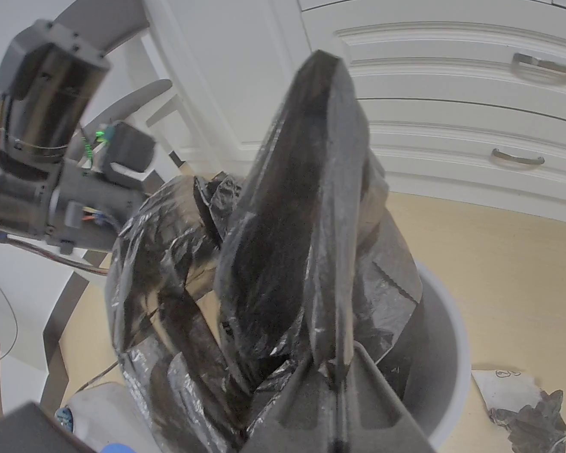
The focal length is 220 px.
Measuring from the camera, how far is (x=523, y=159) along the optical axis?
24.6 cm

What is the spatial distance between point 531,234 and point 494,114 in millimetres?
299

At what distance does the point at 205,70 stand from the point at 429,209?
679mm

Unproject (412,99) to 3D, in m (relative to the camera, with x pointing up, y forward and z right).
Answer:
(0.233, 0.321, 0.224)

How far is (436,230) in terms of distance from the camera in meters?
0.42

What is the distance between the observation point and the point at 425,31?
21.9 cm

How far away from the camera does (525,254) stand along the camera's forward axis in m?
0.29

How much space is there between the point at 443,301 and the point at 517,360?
0.31 m

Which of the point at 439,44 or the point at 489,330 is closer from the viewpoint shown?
the point at 439,44

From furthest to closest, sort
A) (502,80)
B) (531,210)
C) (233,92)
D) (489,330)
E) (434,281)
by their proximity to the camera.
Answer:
(233,92) → (531,210) → (489,330) → (502,80) → (434,281)

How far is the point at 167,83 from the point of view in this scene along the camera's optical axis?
0.48 metres

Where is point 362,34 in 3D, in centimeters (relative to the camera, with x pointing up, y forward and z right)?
(31.9, 28.0, 11.4)

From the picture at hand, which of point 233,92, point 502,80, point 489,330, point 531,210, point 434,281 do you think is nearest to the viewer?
point 434,281

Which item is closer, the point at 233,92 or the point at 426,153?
the point at 426,153

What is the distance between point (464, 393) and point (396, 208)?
464 millimetres

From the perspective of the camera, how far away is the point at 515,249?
1.005ft

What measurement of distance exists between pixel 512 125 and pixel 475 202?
227 millimetres

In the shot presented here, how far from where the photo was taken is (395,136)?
1.309ft

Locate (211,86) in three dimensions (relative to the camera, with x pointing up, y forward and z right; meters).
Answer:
(0.378, 0.552, -0.210)

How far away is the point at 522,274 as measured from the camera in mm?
275

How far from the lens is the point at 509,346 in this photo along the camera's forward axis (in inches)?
8.87

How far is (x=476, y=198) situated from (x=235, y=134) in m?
0.70
